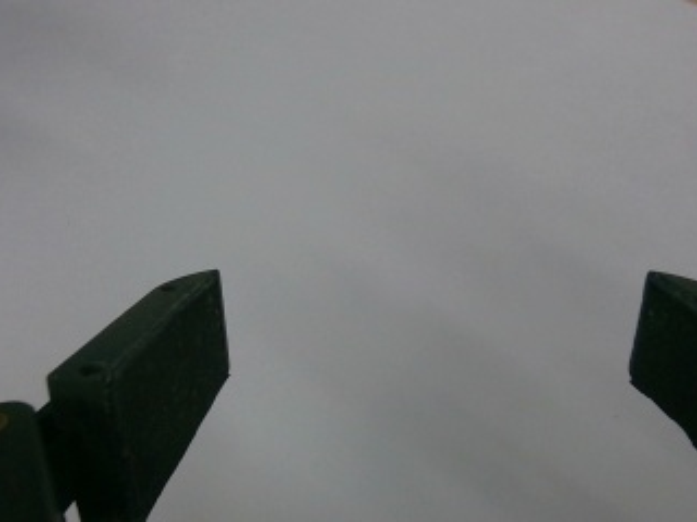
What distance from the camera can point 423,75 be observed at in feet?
0.829

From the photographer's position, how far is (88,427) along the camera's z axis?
0.212 ft

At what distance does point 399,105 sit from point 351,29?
0.070 meters

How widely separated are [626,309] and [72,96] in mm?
281

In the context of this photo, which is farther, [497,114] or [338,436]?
[497,114]

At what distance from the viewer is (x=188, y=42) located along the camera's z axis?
27.4 centimetres

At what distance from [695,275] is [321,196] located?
0.530ft

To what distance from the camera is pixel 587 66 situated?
0.252m

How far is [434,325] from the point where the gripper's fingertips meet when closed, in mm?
71

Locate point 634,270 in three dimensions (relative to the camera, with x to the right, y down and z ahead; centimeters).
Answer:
(11.8, 0.4, 18.5)

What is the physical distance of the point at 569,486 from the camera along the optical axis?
147mm

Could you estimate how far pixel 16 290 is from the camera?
19.5 centimetres

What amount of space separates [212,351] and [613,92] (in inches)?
9.76

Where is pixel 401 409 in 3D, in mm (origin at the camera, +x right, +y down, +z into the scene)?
(19, 52, 162)

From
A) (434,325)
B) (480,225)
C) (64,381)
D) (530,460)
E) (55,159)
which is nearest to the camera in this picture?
(64,381)

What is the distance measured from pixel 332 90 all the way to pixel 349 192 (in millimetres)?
70

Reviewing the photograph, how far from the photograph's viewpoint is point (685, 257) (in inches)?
7.38

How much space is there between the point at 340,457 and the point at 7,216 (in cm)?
17.6

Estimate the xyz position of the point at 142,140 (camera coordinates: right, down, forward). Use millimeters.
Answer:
(-98, -58, 235)

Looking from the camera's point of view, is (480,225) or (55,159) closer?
(480,225)

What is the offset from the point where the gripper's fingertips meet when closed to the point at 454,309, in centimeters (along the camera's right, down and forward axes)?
(2.3, 1.3, 7.0)

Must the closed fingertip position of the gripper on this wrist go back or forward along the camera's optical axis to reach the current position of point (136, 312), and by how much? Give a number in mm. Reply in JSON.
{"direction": "back", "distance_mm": 30}

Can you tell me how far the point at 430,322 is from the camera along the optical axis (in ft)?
0.586

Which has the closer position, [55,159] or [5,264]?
[5,264]

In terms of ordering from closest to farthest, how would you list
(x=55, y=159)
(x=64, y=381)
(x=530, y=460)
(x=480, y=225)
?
(x=64, y=381), (x=530, y=460), (x=480, y=225), (x=55, y=159)

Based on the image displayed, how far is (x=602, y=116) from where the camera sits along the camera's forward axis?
232 mm

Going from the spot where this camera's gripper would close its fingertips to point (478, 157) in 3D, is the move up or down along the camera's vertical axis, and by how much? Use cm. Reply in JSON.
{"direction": "up", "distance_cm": 5.6}
